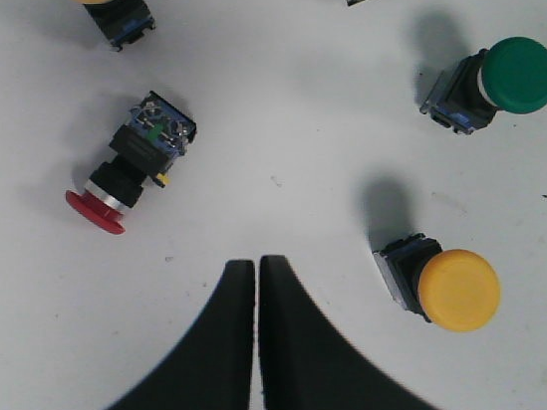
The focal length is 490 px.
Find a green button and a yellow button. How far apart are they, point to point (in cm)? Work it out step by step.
Green button: at (520, 74), depth ~ 24.1 cm
Yellow button: at (458, 290), depth ~ 23.1 cm
Offset across the image ~ 10.9 cm
Depth offset = 24.1 - 23.1 = 1.0 cm
Distance = sqrt(offset across the image**2 + depth offset**2) = sqrt(10.9**2 + 1.0**2) = 10.9 cm
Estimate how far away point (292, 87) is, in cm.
30.9
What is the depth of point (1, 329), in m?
0.29
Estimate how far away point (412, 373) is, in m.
0.30
